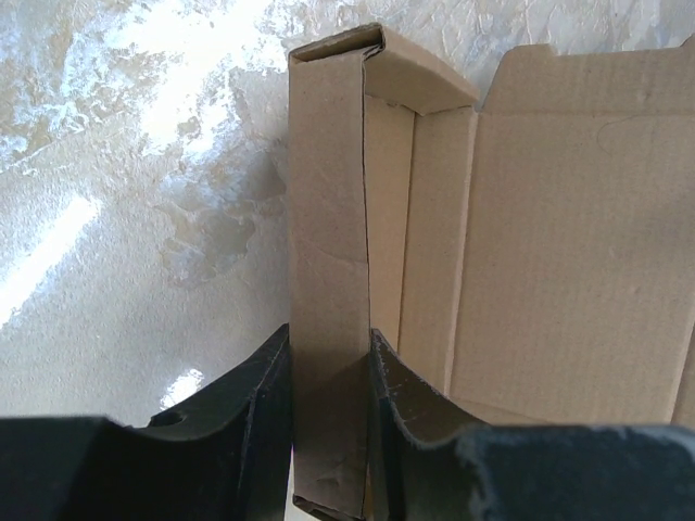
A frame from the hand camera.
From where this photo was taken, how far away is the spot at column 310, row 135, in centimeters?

approximately 10.5 cm

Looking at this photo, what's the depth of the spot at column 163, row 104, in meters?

approximately 0.143 m

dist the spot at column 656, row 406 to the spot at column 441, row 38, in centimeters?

approximately 16.1 cm

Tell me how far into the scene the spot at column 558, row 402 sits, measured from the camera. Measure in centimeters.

approximately 16.5 cm

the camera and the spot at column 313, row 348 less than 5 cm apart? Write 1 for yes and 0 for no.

0

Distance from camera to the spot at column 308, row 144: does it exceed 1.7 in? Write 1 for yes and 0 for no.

1

